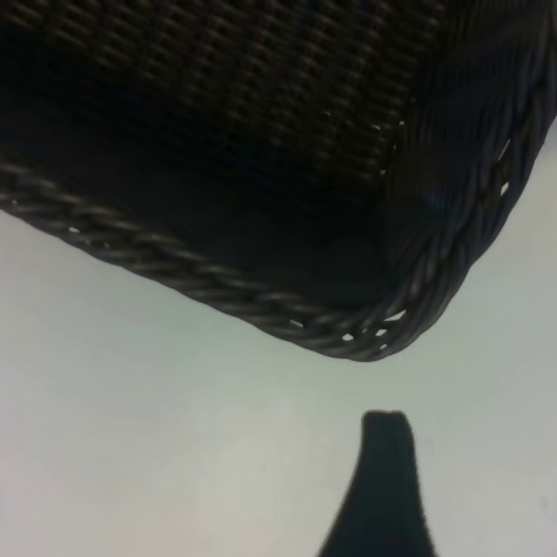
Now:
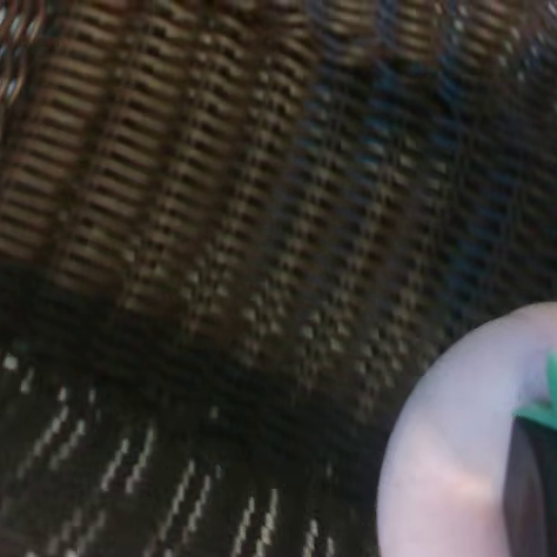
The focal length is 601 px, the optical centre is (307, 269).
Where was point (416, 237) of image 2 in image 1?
out of view
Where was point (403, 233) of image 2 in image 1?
out of view
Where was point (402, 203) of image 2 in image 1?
out of view
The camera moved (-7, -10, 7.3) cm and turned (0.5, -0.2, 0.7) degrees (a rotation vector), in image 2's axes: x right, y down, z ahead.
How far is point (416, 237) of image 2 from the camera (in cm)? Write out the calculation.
Match in image 1: out of view, so can't triangulate
Depth by eye: about 17.0 cm
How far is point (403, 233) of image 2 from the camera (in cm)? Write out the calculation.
Match in image 1: out of view, so can't triangulate
Depth by eye: about 17.0 cm
